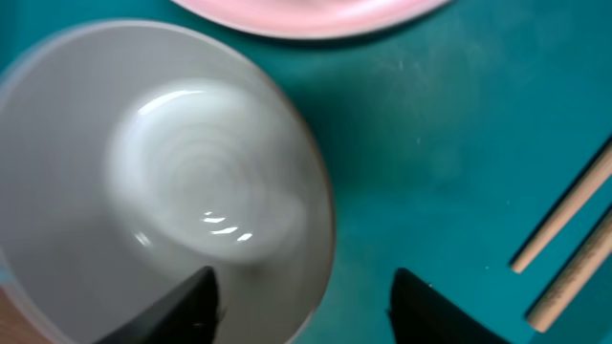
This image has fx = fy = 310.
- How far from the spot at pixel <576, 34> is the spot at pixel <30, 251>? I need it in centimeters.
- 22.3 cm.
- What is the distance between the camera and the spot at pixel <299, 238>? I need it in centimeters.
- 13.4 cm.
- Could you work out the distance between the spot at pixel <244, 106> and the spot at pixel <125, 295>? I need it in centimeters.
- 9.6 cm.
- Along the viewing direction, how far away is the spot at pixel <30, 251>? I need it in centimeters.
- 11.6 cm.
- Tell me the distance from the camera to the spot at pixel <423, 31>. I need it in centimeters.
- 12.4 cm.
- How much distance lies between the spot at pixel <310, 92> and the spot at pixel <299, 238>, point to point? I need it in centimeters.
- 6.3 cm.
